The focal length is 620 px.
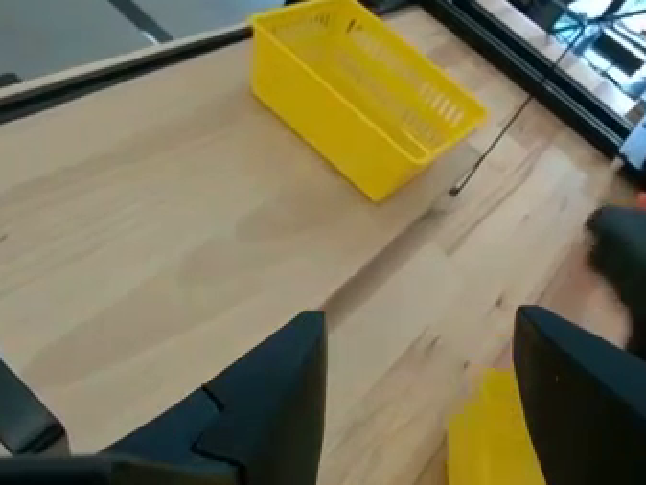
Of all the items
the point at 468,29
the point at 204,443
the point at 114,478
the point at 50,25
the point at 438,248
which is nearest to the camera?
the point at 114,478

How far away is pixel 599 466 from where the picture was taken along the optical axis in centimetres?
7.5

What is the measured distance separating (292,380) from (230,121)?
14.76 inches

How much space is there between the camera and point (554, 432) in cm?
8.7

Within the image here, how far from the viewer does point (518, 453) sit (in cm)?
37.0

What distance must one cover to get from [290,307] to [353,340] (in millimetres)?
70

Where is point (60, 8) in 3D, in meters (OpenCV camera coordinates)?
(-0.766, -0.686, 1.845)

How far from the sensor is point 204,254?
14.03 inches

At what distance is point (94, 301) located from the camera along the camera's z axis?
0.314m

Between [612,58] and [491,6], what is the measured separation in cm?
208.2

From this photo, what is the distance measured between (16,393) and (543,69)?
73.8 cm

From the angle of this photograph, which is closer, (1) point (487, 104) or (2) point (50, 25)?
(1) point (487, 104)

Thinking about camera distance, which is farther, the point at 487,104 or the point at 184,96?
the point at 487,104

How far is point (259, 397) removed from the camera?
0.073 meters

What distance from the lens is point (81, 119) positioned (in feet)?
1.257

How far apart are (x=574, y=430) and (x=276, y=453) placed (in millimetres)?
40

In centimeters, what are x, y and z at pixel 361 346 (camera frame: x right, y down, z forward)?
(2.6, 6.8, 40.8)

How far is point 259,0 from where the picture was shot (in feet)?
7.512

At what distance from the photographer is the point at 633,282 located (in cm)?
27.3

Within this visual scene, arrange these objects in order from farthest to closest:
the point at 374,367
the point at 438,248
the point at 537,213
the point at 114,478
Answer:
1. the point at 537,213
2. the point at 438,248
3. the point at 374,367
4. the point at 114,478

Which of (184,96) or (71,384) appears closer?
(71,384)

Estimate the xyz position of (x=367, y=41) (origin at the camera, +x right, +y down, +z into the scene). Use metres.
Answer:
(0.037, -0.166, 0.507)

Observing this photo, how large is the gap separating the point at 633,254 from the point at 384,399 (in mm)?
182
